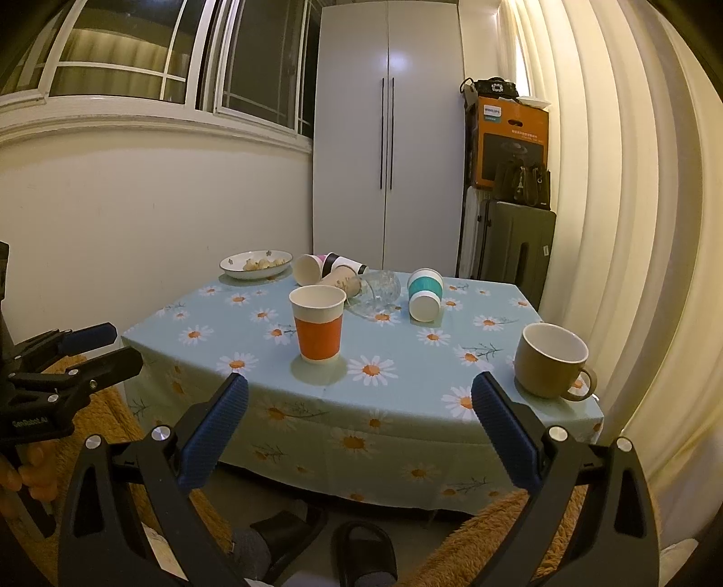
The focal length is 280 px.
If a portrait-mode effect kept the foreground crisp and blurred the background, which of the orange-and-white paper cup at pixel (322, 308) or the teal-banded cup at pixel (425, 284) would end up blurrier?
the teal-banded cup
Which of the teal-banded cup at pixel (425, 284) or the tan mug would come nearer the other if slid leftward in the camera's view?
the tan mug
After the teal-banded cup at pixel (425, 284) and the tan mug trade places, the teal-banded cup at pixel (425, 284) ends up on which side of where it started in the image, right or left?
right
Should the photographer's focus distance for the teal-banded cup at pixel (425, 284) be set nearer or farther compared with that for the tan mug?
farther
